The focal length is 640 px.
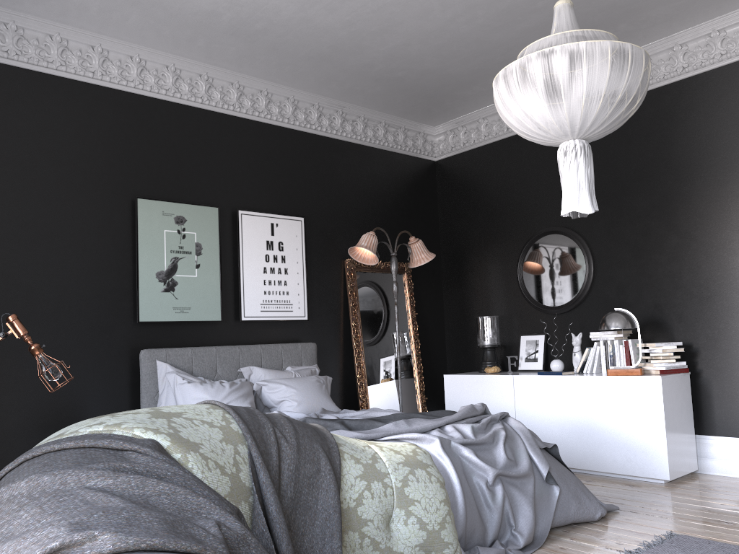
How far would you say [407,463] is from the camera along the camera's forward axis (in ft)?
5.89

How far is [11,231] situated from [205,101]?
2.11 metres

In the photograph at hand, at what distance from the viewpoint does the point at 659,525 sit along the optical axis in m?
4.14

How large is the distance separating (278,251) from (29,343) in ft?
8.67

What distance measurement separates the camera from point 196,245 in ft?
18.9

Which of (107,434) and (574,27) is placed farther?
(574,27)

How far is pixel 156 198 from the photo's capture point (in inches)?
221

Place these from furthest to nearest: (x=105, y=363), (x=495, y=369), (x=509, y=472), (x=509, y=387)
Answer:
(x=495, y=369) → (x=509, y=387) → (x=105, y=363) → (x=509, y=472)

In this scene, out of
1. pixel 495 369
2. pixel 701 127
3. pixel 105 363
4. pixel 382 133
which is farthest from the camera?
pixel 382 133

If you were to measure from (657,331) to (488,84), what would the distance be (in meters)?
3.01

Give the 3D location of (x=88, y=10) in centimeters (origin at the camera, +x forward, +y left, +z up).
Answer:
(492, 216, 215)

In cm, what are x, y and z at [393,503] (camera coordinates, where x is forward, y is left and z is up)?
(168, -6, -56)

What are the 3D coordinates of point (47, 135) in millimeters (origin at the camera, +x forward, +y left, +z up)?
(5067, 2546, 1224)

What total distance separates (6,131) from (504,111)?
12.5ft

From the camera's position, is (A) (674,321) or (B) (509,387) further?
(B) (509,387)

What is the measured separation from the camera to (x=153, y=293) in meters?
5.46

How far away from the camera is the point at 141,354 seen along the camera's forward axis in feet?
17.3

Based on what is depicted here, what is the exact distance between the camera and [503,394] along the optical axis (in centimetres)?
643

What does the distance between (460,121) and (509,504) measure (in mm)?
5072

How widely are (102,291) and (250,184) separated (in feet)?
5.88

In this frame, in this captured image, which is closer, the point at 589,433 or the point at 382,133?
the point at 589,433

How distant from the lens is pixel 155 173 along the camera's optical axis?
563cm

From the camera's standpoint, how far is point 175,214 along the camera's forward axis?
223 inches
